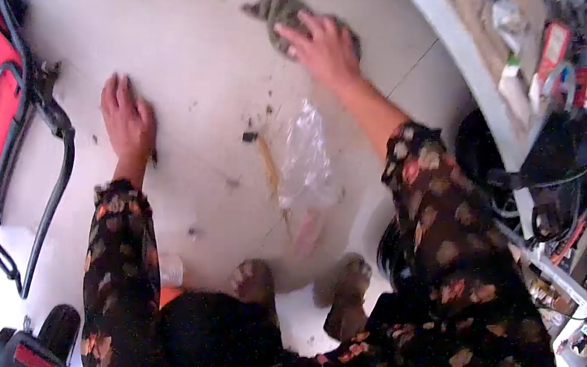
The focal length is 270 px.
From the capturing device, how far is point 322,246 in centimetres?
62.9

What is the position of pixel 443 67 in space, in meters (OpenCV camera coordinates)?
(0.308, -0.246, 0.452)

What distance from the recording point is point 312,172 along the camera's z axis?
1.732ft

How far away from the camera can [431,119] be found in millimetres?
497

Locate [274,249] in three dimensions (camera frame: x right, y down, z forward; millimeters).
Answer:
(-42, 149, 591)

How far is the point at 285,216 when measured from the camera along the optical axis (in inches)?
22.12

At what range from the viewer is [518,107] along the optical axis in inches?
9.53

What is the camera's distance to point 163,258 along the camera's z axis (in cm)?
53.0

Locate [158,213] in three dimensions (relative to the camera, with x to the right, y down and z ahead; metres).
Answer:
(-0.282, 0.060, 0.502)

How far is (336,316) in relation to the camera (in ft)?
2.201

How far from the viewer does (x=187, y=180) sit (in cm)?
49.3

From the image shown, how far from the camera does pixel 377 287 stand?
64.7 centimetres
